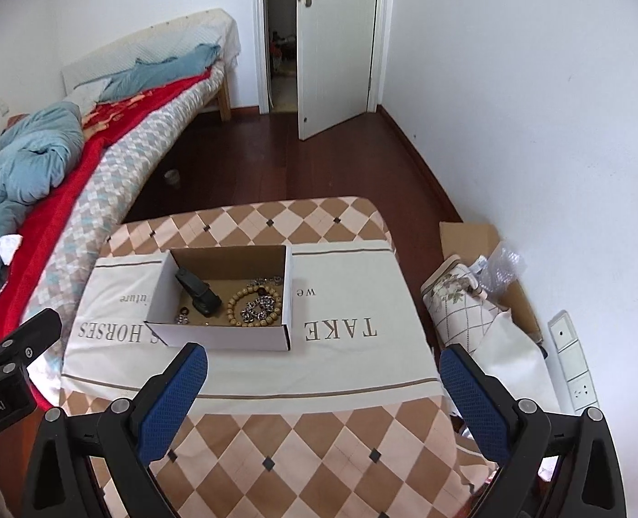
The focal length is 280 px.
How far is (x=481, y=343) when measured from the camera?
59.7 centimetres

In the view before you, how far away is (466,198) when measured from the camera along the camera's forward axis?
3.420 feet

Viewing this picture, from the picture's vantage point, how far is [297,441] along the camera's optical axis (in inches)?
10.75

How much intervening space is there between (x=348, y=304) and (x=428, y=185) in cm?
121.5

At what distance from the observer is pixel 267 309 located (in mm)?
378

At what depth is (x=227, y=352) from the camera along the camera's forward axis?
0.344 metres

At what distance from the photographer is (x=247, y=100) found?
193.9cm

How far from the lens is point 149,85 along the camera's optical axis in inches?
50.31

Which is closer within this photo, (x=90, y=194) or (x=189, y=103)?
(x=90, y=194)

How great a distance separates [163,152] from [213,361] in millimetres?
848

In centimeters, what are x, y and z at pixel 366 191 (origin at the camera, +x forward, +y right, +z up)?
(133.3, 23.0, 32.8)

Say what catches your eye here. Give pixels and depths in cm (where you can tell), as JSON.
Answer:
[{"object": "open white cardboard box", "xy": [220, 338], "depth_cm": 31.8}, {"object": "wooden bead bracelet", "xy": [236, 304]}, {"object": "black watch", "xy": [200, 295], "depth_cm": 34.9}]

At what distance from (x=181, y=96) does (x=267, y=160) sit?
24.40 inches

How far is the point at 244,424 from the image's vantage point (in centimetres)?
28.3

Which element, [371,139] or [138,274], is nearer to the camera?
[138,274]

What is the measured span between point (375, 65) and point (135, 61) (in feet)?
6.060

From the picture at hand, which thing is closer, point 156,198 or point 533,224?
point 533,224

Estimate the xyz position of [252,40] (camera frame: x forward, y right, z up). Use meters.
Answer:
(1.544, -0.488, 1.594)
